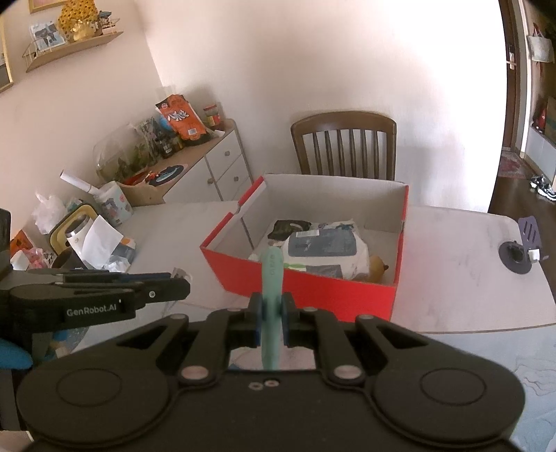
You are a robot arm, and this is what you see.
The point at column 213, row 133 further away than the point at column 236, row 241?
A: No B: Yes
=> B
Give me the range from the camera to the point at column 345, row 140.
A: 644 millimeters B: 1058 millimeters C: 1738 millimeters
=> B
Please determine how far apart the point at column 234, row 296 and the point at column 437, row 248 are.
A: 811 millimeters B: 370 millimeters
=> B
Quick check: how far is the point at column 345, row 140 from the point at column 236, row 241?
A: 8072 millimeters B: 3793 millimeters C: 1782 millimeters D: 837 millimeters
=> D
Which lies at the greater depth: the point at column 437, row 248 or the point at column 370, row 364?
A: the point at column 437, row 248 B: the point at column 370, row 364
=> A
How far does the point at column 234, row 296 lie from the point of view of this shot?
A: 269 millimeters B: 433 millimeters
=> B
